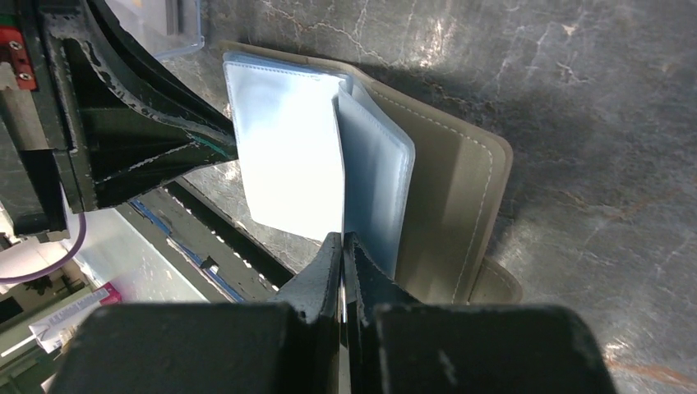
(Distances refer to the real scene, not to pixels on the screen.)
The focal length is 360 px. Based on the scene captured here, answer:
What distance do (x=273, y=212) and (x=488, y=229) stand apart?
11.6 cm

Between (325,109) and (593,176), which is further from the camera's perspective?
(325,109)

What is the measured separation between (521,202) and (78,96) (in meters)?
0.16

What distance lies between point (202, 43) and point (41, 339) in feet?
2.13

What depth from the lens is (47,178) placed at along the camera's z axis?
135 mm

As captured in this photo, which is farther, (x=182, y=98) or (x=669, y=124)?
(x=182, y=98)

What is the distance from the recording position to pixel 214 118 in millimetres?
182

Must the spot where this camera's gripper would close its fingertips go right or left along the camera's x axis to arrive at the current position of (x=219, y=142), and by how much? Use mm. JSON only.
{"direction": "left", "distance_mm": 66}

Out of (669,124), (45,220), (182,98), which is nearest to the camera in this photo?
(669,124)

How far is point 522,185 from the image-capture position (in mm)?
125

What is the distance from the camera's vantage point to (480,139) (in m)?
0.12

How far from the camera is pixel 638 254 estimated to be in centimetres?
11.3

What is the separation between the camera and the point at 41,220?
0.449 feet

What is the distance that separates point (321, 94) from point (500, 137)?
0.238ft

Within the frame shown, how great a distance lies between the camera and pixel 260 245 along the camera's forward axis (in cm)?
27.6

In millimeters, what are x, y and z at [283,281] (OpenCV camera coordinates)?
(-48, 64, 270)

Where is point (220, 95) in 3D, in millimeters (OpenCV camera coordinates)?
(-74, -60, 207)

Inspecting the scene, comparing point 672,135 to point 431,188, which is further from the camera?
point 431,188

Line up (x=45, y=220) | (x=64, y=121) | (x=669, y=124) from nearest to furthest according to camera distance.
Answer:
(x=669, y=124), (x=64, y=121), (x=45, y=220)

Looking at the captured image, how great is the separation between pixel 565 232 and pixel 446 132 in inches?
2.13

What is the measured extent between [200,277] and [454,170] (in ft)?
0.99

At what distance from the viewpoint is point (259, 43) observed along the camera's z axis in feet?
0.56

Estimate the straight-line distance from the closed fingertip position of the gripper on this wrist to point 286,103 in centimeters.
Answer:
6.6

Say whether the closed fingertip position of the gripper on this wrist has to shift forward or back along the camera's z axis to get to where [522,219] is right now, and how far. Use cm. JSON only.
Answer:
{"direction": "back", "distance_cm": 1.9}

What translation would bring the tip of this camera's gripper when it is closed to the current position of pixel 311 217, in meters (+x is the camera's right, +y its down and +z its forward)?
(-0.018, -0.007, 0.039)

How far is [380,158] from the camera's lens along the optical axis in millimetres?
129

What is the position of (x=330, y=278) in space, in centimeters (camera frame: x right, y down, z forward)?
(-0.4, 2.1, 9.4)
